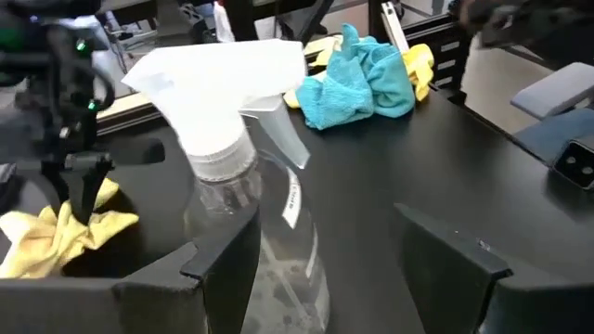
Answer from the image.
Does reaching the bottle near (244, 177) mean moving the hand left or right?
left
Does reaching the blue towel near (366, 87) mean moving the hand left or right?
right
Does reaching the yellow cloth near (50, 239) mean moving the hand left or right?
left
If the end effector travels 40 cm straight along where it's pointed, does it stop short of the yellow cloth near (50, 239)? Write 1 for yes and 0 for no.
0
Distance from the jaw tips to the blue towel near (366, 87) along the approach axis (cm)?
38.6
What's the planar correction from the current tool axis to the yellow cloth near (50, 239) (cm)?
28.8 to the left, then 13.1 down
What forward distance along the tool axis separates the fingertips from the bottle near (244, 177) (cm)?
4.4
